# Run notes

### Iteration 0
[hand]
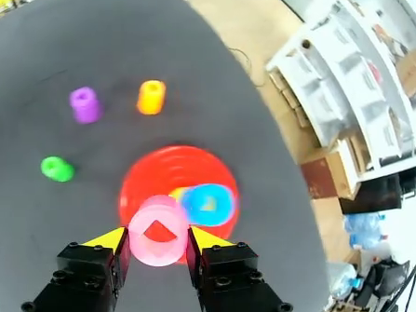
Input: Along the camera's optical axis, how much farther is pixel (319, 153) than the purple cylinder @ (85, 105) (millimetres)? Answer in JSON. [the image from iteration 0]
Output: {"value_mm": 1067}
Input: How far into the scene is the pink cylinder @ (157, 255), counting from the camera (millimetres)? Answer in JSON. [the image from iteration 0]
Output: {"value_mm": 108}

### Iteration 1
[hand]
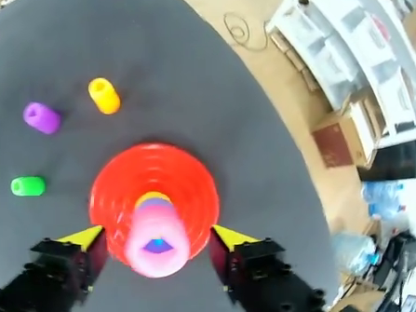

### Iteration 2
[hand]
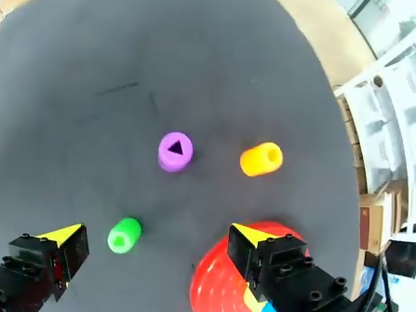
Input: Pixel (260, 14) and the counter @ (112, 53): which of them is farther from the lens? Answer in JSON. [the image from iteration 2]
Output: {"value": "pixel (260, 14)"}
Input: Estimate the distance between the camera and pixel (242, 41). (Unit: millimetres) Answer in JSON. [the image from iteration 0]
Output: {"value_mm": 1528}
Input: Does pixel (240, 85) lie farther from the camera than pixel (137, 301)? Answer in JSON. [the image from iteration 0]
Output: {"value": true}
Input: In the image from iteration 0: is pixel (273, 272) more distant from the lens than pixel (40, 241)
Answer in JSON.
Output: {"value": true}
